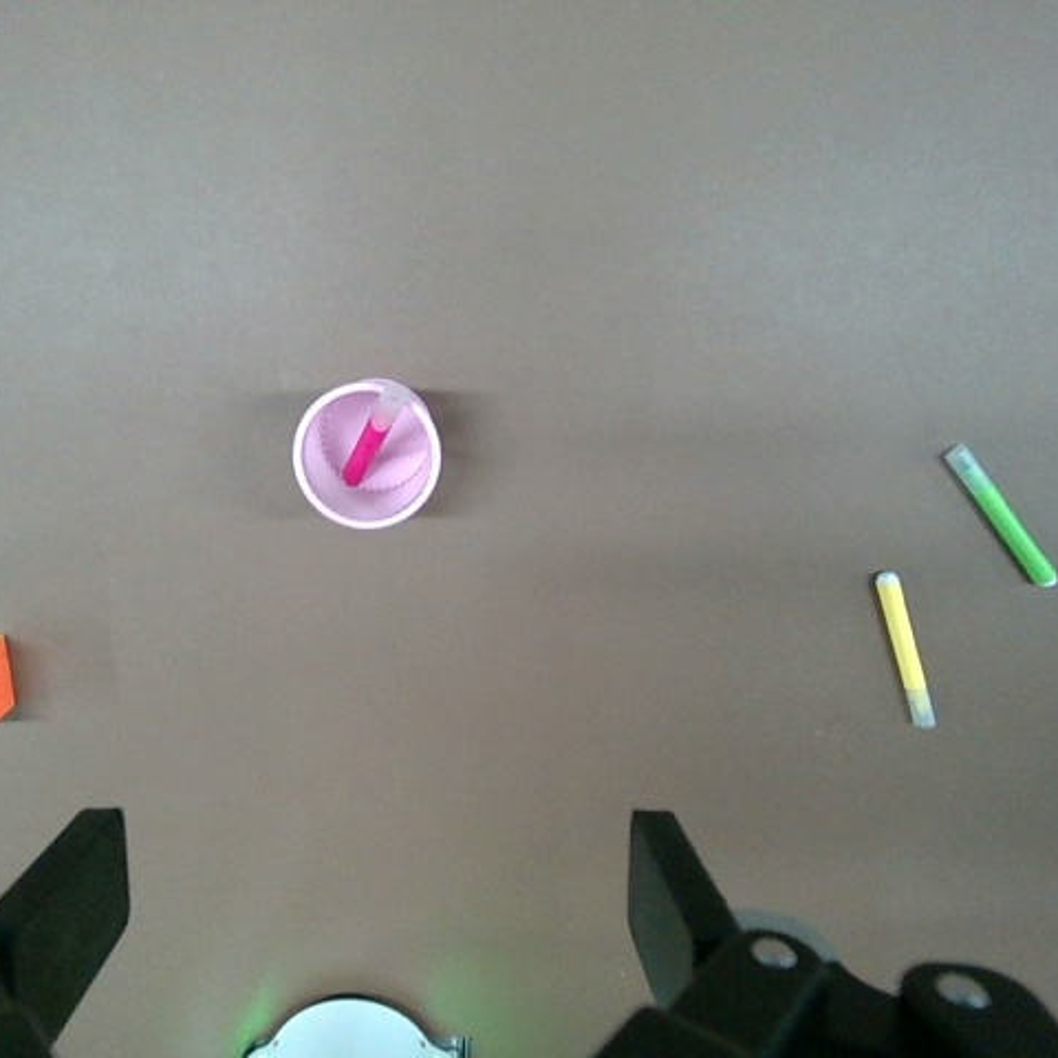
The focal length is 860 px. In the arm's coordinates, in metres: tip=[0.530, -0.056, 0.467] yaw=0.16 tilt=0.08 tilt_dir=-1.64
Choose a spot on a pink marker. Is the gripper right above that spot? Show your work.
Pink marker: at (391, 402)
Going straight down, the gripper lands at: (432, 514)
Offset right in the picture ≈ -0.021 m
Offset up in the picture ≈ 0.082 m
Picture right, in the arm's axes = (cos(yaw), sin(yaw)) = (cos(0.16), sin(0.16)) = (0.987, 0.159)
Picture up, in the arm's axes = (-sin(yaw), cos(yaw)) = (-0.159, 0.987)
Move = offset right * picture right + offset up * picture up = -0.021 * (0.987, 0.159) + 0.082 * (-0.159, 0.987) = (-0.034, 0.078) m
Target = tip + move = (0.530, -0.056) + (-0.034, 0.078) = (0.496, 0.022) m
Distance to move = sqrt((-0.034)^2 + 0.078^2) = 0.085 m
Lined up (within 0.02 m)? 0.085 >= 0.02, so no
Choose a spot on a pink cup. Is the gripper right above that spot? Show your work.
Pink cup: at (322, 472)
Going straight down, the gripper lands at: (432, 514)
Offset right in the picture ≈ -0.072 m
Offset up in the picture ≈ 0.036 m
Picture right, in the arm's axes = (cos(yaw), sin(yaw)) = (cos(0.16), sin(0.16)) = (0.987, 0.159)
Picture up, in the arm's axes = (-sin(yaw), cos(yaw)) = (-0.159, 0.987)
Move = offset right * picture right + offset up * picture up = -0.072 * (0.987, 0.159) + 0.036 * (-0.159, 0.987) = (-0.077, 0.024) m
Target = tip + move = (0.530, -0.056) + (-0.077, 0.024) = (0.453, -0.032) m
Distance to move = sqrt((-0.077)^2 + 0.024^2) = 0.081 m
Lined up (within 0.02 m)? 0.081 >= 0.02, so no
